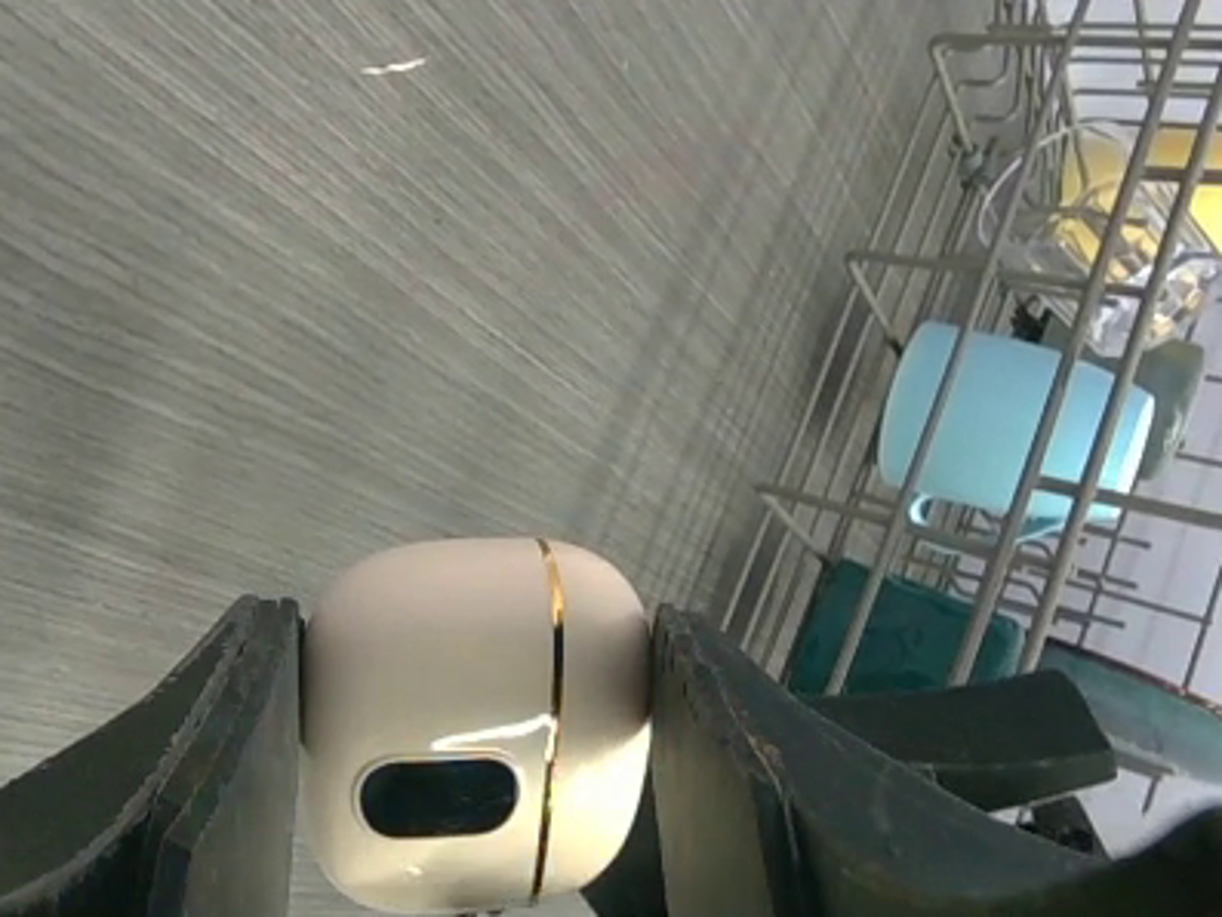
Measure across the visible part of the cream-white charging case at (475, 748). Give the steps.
Actual span ≈ 4.8 cm
Edge pixels: (475, 540), (475, 909)
Span in the image = 909 − 540 = 369 px
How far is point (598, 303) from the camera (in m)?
0.431
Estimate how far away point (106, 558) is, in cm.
28.9
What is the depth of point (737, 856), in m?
0.092
